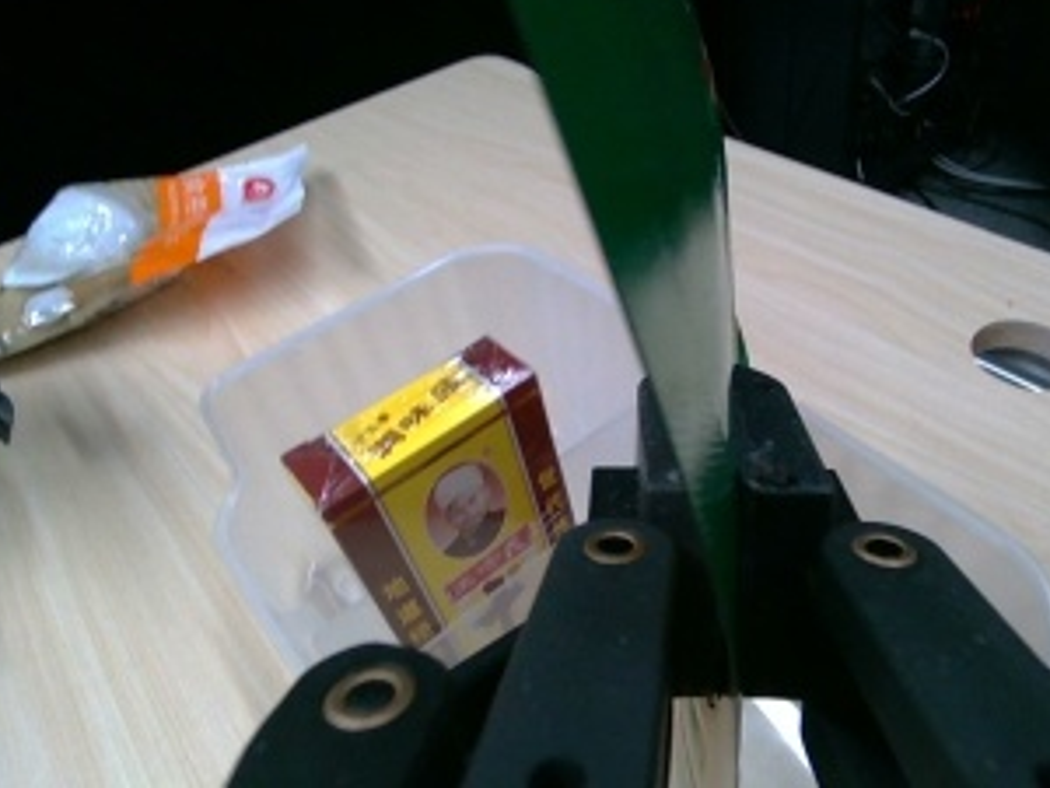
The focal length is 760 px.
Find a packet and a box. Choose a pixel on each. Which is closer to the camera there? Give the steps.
Packet: at (120, 232), depth ≈ 45.1 cm
Box: at (432, 481), depth ≈ 17.9 cm
Compare the depths: 17.9 < 45.1
Closer to the camera: box
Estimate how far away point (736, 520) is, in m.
0.07
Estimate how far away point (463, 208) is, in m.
0.50
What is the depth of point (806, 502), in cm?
7.3
